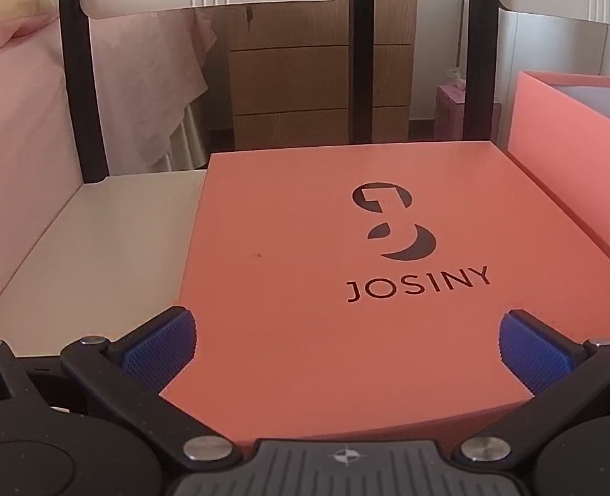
how far away is the salmon box lid at <353, 269> from the camera in this shot
Give it in cm.
Answer:
30.4
how far away is the surface at <278, 377> from the camera in this shot
Give it in cm.
Answer:
23.2
how far away is the surface at <467, 108> from the camera in this shot
Give it in cm.
Answer:
49.2
how far away is the surface at <17, 179> from the camera in this shot
Give it in cm.
Answer:
36.1
how far away is the surface at <195, 311> from the camera in this shot
Give it in cm.
Answer:
27.4
